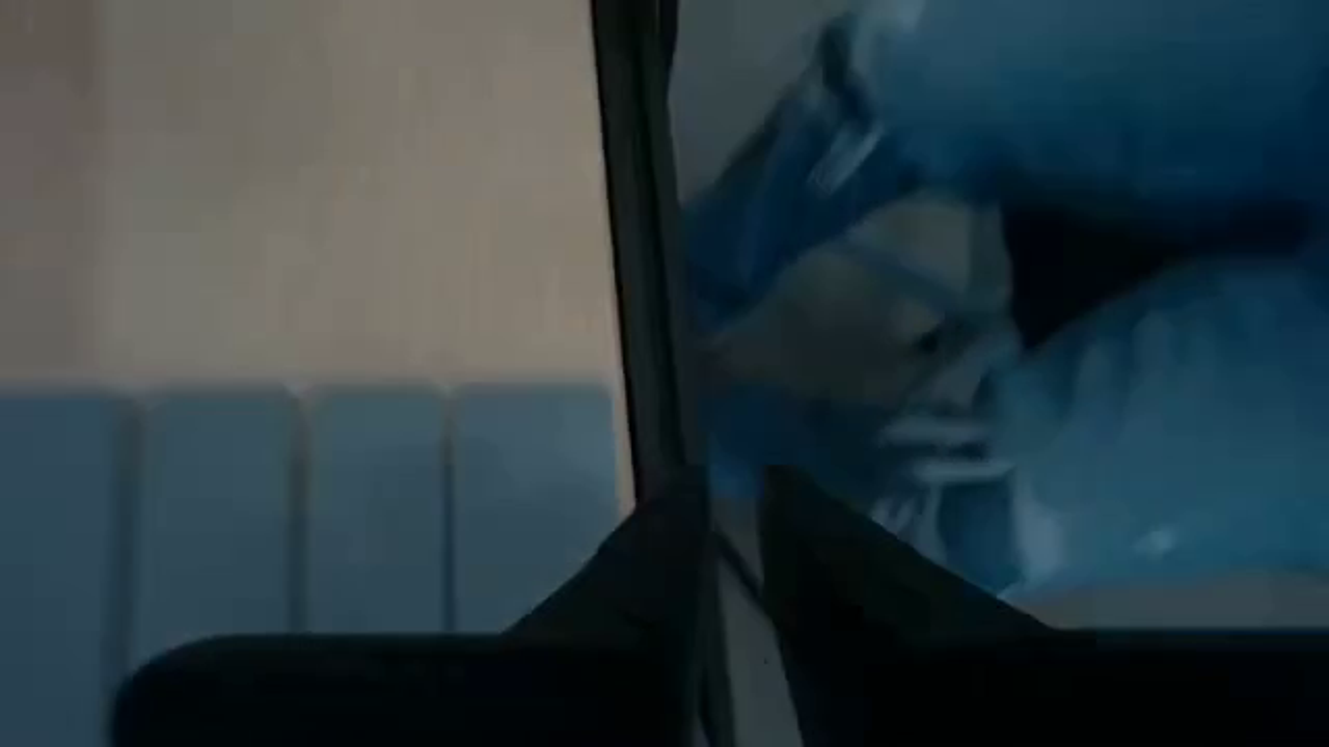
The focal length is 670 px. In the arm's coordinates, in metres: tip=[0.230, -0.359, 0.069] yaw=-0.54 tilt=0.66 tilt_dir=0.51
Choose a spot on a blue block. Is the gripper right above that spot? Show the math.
Blue block: at (376, 577)
Where the gripper would land: (603, 506)
Offset right in the image ~ -0.055 m
Offset up in the image ~ -0.018 m
Image right, in the arm's axes = (cos(yaw), sin(yaw)) = (cos(-0.54), sin(-0.54)) = (0.858, -0.514)
Image up, in the arm's axes = (-sin(yaw), cos(yaw)) = (0.514, 0.858)
Move = offset right * image right + offset up * image up = -0.055 * (0.858, -0.514) + (-0.018) * (0.514, 0.858) = (-0.056, 0.013) m
New position = tip + move = (0.230, -0.359) + (-0.056, 0.013) = (0.174, -0.346) m
Distance to move = sqrt((-0.056)**2 + 0.013**2) = 0.057 m
Lined up (within 0.02 m)? 0.057 >= 0.02, so no
